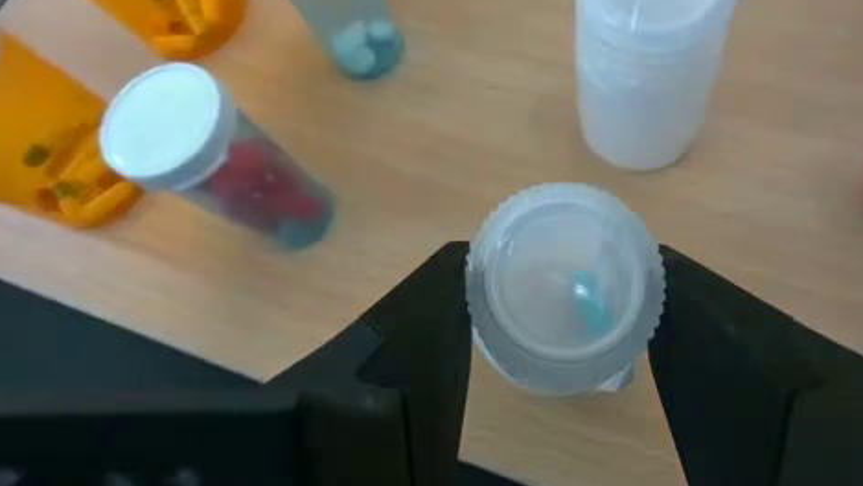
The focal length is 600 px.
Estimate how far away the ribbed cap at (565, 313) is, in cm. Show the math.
Actual size ≈ 3.2 cm
Edges: (565, 183), (565, 394)
Apparent size = 394 - 183 = 211 px
Depth = focal length × actual size / apparent size = 600 × 3.2 / 211 = 9.1 cm
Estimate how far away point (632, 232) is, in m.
0.092
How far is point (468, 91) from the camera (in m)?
0.186
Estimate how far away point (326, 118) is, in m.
0.189
